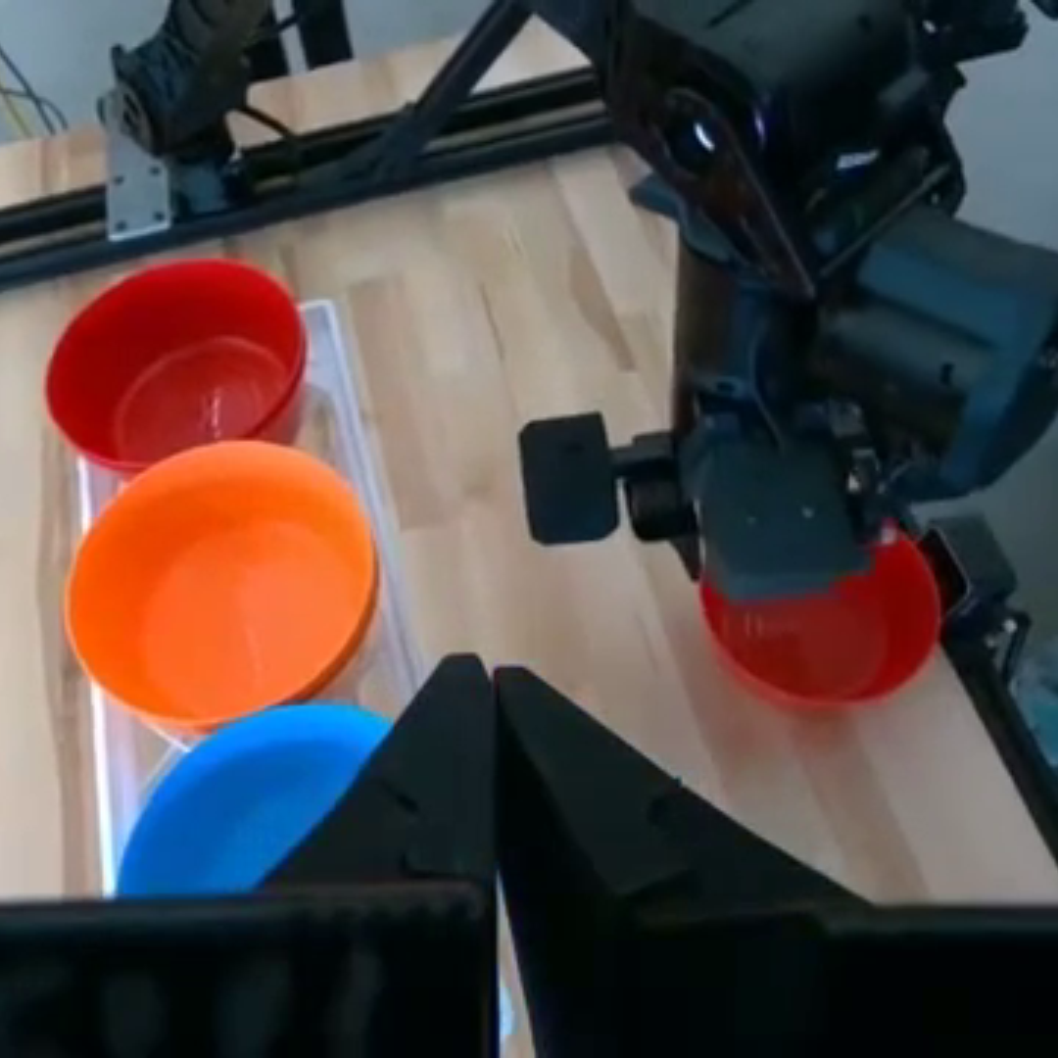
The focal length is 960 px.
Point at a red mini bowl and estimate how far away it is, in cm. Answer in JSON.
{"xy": [180, 354], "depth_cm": 47.9}
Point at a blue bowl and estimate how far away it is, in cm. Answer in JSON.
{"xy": [245, 794], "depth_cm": 33.7}
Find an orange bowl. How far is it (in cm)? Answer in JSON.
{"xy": [224, 568], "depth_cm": 40.4}
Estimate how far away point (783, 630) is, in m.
0.528
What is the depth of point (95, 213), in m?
0.762
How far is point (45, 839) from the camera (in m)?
0.524
